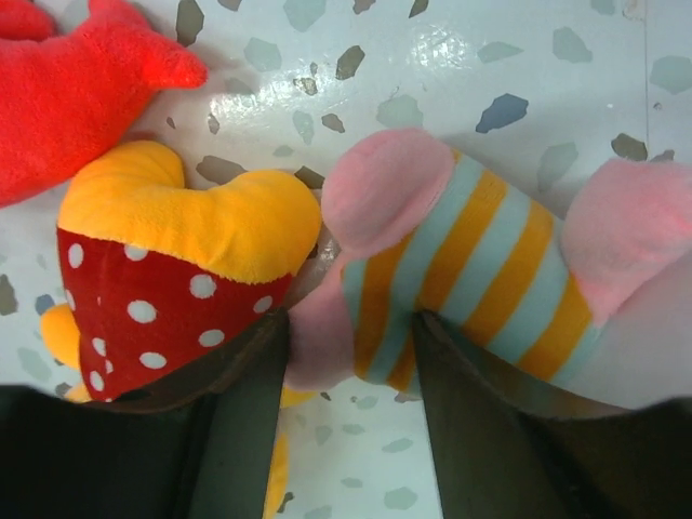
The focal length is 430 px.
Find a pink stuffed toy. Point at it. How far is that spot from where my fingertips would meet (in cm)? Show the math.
Where the fingertips would meet: pixel (350, 317), depth ≈ 14.9 cm
Pink stuffed toy: pixel (436, 235), depth ≈ 12.8 cm
Ahead = object depth - fingertip depth = 12.8 - 14.9 = -2.1 cm
Right of the fingertips ≈ 2.6 cm
Down from the fingertips ≈ -2.7 cm
Distance = √(ahead² + right² + down²) = √((-2.1)² + 2.6² + (-2.7)²) = 4.3 cm
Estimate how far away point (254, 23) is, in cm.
16.4
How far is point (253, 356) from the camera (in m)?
0.10
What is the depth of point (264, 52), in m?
0.17
